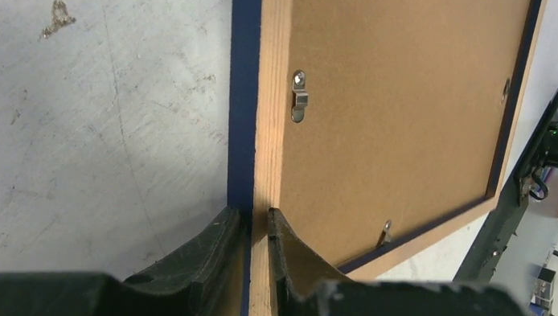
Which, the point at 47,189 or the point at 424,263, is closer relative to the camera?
the point at 47,189

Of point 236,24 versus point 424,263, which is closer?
point 236,24

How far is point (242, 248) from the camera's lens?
0.458 ft

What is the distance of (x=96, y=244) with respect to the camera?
4.72 inches

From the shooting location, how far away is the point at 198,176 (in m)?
0.143

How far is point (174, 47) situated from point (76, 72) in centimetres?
3.4

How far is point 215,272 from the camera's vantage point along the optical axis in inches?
3.14

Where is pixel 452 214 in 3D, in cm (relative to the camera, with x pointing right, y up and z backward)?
(16.0, -5.2, -32.5)

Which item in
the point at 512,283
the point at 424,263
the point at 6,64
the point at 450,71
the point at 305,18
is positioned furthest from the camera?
the point at 512,283

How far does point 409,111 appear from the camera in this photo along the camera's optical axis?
0.235 metres

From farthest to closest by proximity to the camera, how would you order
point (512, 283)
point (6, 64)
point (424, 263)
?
point (512, 283) > point (424, 263) > point (6, 64)

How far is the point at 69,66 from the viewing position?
10.4 centimetres

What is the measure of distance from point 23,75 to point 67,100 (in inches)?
0.50

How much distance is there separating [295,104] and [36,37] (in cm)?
9.9

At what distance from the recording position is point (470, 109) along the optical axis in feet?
0.996

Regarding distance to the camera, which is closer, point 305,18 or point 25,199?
point 25,199

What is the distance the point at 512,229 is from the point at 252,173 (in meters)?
0.538

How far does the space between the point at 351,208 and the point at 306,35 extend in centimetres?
10.7

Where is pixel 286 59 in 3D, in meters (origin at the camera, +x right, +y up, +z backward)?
(0.003, 0.039, -0.142)

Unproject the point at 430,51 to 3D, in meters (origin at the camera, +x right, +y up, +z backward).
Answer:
(0.100, 0.071, -0.237)

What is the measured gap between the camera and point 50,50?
10.0 cm

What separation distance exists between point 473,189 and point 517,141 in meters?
0.146

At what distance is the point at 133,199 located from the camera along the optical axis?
0.126 meters
